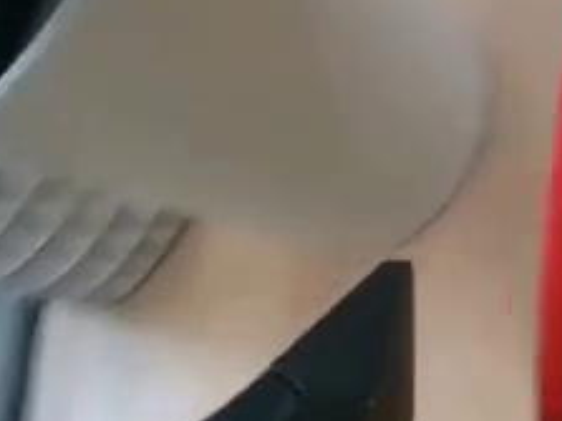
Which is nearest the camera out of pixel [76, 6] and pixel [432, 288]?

pixel [76, 6]

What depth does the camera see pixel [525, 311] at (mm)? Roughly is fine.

229

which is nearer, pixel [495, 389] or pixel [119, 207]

pixel [495, 389]

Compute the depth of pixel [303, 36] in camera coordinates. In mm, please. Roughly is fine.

208

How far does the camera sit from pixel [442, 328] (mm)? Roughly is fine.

251

